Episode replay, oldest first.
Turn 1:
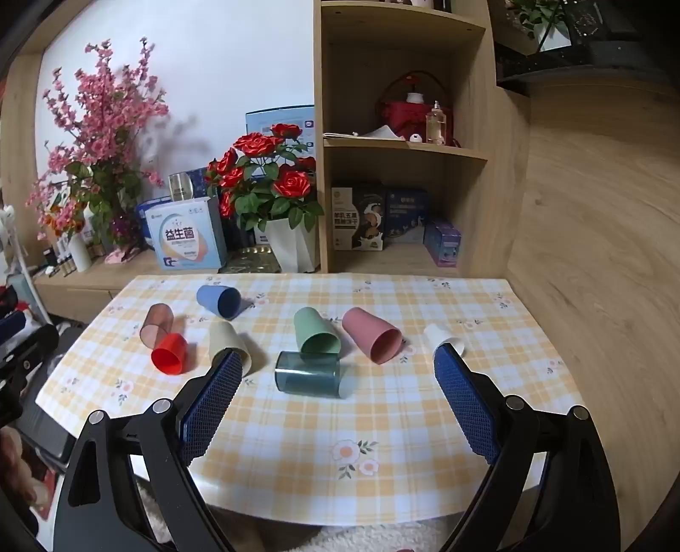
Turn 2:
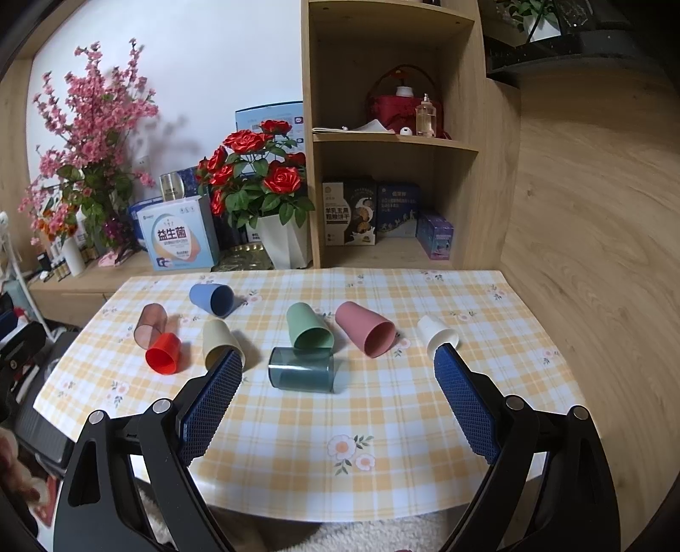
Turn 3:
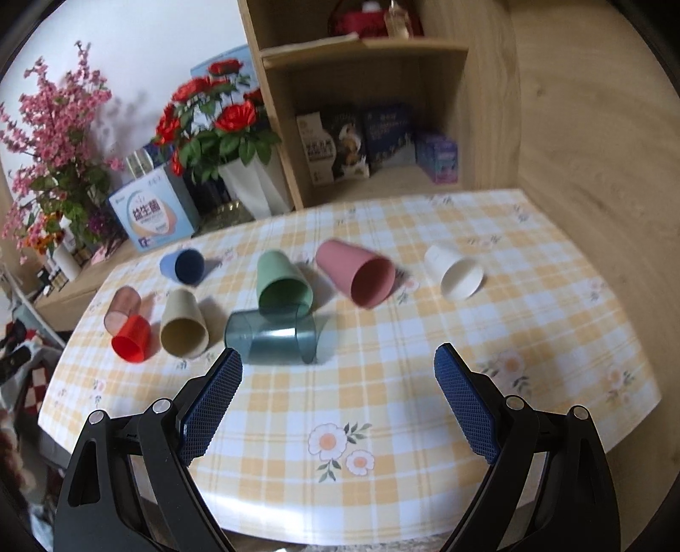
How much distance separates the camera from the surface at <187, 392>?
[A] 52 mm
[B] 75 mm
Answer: B
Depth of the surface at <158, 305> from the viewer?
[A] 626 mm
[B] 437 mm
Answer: B
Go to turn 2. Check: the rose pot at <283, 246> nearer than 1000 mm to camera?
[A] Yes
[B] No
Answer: A
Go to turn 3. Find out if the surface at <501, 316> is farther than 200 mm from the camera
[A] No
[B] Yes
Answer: B
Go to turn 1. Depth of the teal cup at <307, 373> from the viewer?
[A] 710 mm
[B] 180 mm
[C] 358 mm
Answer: C
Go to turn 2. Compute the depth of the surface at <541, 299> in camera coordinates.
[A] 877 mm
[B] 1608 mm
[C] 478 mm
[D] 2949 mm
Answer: C
